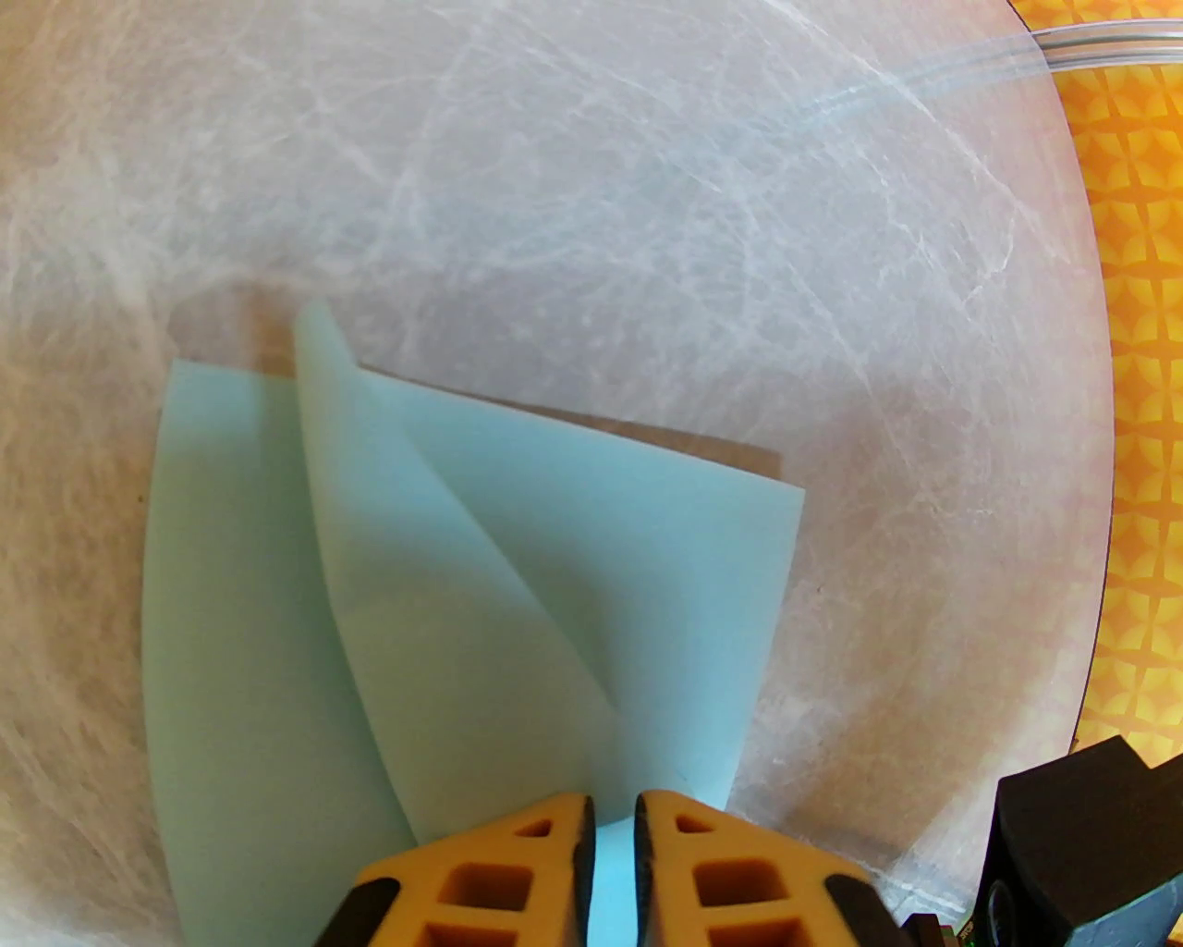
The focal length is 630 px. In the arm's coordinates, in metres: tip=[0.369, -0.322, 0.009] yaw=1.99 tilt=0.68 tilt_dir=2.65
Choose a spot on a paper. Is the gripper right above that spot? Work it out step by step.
Paper: at (556, 599)
Where the gripper would land: (561, 782)
Offset right in the picture ≈ -0.002 m
Offset up in the picture ≈ 0.032 m
Picture right, in the arm's axes = (cos(yaw), sin(yaw)) = (cos(1.99), sin(1.99)) = (-0.407, 0.913)
Picture up, in the arm's axes = (-sin(yaw), cos(yaw)) = (-0.913, -0.407)
Move = offset right · picture right + offset up · picture up = -0.002 · (-0.407, 0.913) + 0.032 · (-0.913, -0.407) = (-0.028, -0.015) m
Target = tip + move = (0.369, -0.322) + (-0.028, -0.015) = (0.341, -0.337) m
Length of the move = √((-0.028)² + (-0.015)²) = 0.032 m
Lined up (within 0.02 m)? 0.032 ≥ 0.02, so no
